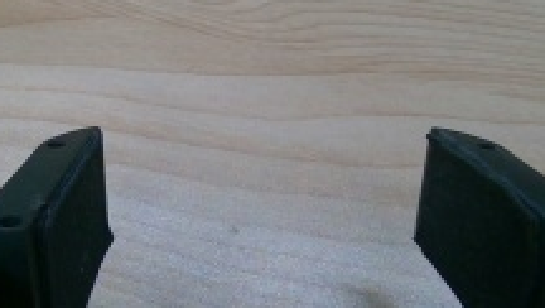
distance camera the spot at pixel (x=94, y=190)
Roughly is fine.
9 centimetres.
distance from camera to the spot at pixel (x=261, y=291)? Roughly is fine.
12 centimetres.
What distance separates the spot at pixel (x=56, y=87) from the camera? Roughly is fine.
15 centimetres.
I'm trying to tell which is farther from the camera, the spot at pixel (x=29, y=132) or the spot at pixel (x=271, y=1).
The spot at pixel (x=271, y=1).
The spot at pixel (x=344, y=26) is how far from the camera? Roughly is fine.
17 centimetres.
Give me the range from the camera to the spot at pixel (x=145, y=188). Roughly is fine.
13 centimetres.
